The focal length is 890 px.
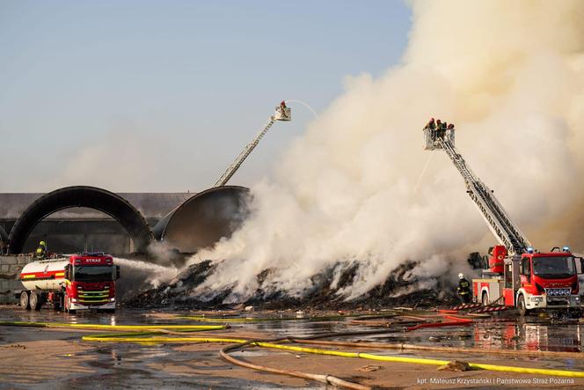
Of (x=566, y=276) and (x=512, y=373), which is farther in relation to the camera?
(x=566, y=276)

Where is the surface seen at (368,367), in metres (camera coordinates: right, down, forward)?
(1.44, 3.26, 16.84)

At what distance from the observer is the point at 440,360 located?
17.3 m

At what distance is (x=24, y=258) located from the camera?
52.8 meters

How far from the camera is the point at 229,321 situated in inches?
1268

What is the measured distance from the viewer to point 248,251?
5012cm

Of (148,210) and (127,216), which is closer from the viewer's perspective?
(127,216)

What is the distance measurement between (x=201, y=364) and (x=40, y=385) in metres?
3.83

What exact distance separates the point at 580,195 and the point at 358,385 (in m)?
33.1

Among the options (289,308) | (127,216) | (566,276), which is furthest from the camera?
(127,216)

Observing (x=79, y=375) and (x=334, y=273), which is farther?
(x=334, y=273)

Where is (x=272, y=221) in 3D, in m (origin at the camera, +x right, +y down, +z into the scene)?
(-1.15, 1.53, 51.53)

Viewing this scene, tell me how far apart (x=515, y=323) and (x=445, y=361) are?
12822mm

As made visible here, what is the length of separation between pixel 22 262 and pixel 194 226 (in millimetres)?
16101

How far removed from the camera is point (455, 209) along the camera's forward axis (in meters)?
42.7

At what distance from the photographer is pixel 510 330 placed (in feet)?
84.9

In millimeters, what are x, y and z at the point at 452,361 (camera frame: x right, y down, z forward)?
(3095, 3205, 17156)

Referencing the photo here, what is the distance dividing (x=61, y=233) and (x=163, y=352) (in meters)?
56.4

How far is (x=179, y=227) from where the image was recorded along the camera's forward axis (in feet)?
214

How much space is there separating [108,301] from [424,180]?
17.3 metres

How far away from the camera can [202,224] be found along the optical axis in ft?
218

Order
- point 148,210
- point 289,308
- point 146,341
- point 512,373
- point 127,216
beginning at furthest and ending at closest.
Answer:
1. point 148,210
2. point 127,216
3. point 289,308
4. point 146,341
5. point 512,373

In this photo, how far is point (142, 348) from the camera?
22172mm
